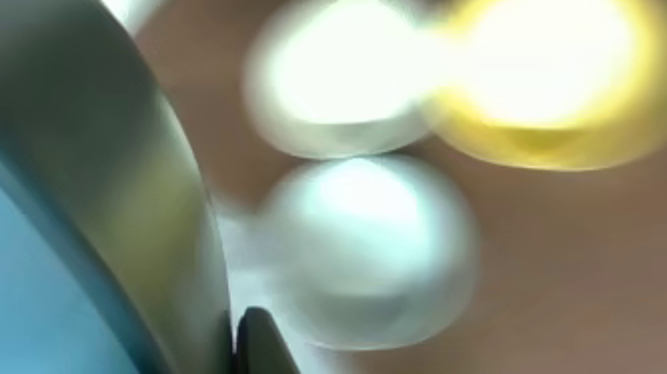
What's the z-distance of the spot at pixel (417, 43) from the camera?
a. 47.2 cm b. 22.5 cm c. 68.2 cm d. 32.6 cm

a.

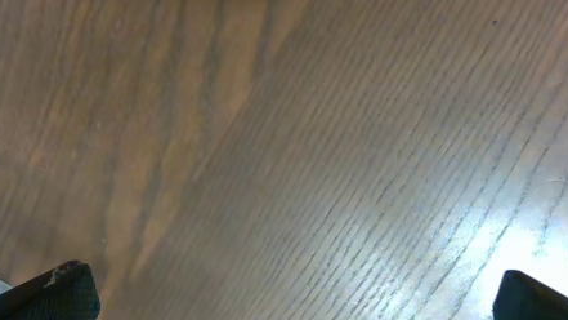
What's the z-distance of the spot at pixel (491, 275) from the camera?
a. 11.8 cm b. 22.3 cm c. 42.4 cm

b.

